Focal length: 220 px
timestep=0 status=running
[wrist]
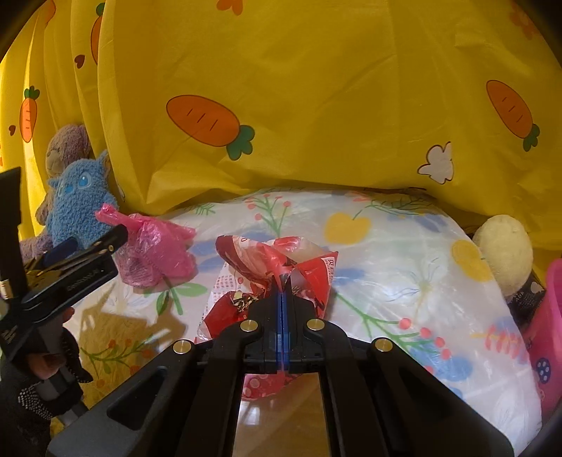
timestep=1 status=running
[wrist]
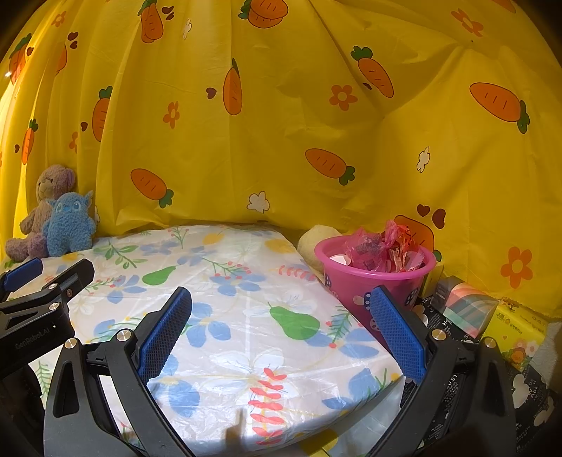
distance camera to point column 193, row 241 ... 0.56 meters
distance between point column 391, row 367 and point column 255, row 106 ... 0.66 meters
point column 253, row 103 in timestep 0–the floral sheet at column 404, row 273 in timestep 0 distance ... 0.30 meters
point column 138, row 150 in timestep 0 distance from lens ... 0.27 meters
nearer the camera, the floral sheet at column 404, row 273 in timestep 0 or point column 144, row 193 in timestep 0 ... The floral sheet at column 404, row 273 in timestep 0
